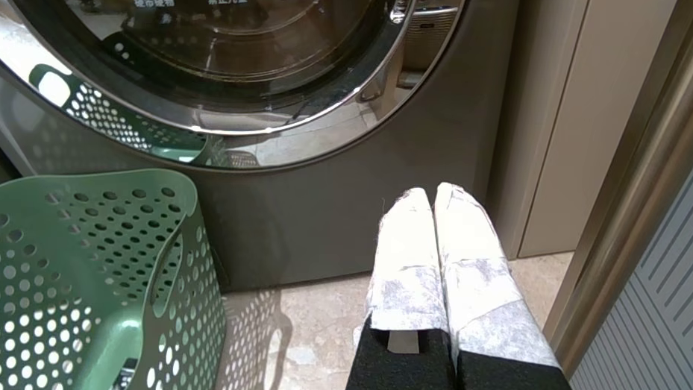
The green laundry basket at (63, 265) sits 75.8 cm from the camera.
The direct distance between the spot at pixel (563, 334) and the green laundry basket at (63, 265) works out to 70.8 cm.
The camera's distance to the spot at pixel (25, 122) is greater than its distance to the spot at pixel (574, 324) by 19.5 cm.
